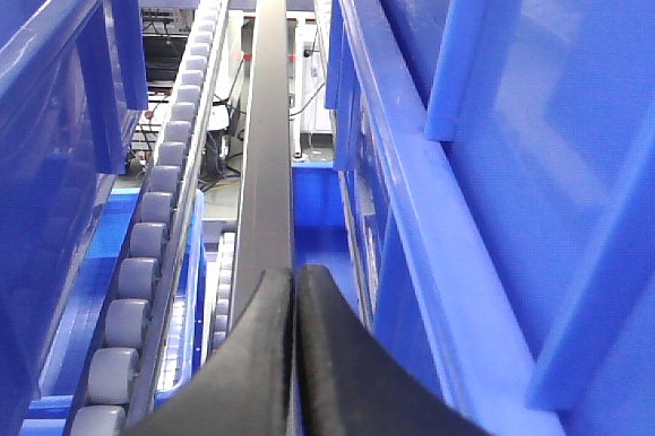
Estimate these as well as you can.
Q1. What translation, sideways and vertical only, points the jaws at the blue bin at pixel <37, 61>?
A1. Left 11 centimeters / up 3 centimeters.

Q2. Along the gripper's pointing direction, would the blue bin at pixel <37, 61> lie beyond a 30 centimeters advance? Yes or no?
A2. No.

